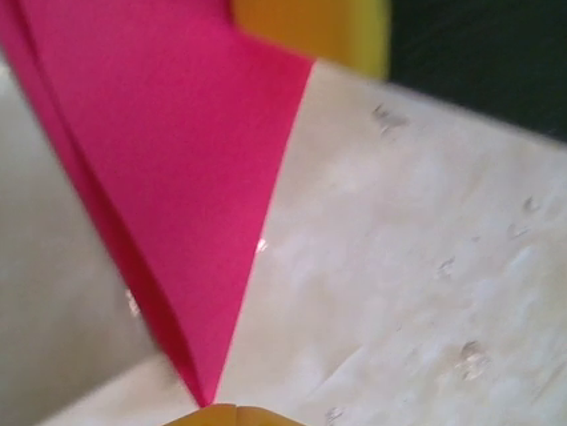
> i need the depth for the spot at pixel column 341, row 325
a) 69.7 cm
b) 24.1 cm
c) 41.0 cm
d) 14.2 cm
d) 14.2 cm
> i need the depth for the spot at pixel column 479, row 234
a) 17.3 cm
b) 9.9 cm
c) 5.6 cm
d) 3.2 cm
a) 17.3 cm
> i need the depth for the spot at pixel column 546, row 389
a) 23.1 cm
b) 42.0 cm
a) 23.1 cm
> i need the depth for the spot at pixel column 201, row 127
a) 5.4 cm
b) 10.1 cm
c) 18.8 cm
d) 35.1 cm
b) 10.1 cm
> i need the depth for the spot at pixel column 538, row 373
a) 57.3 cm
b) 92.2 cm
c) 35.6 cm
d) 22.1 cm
d) 22.1 cm
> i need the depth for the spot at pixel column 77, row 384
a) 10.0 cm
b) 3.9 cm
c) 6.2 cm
a) 10.0 cm
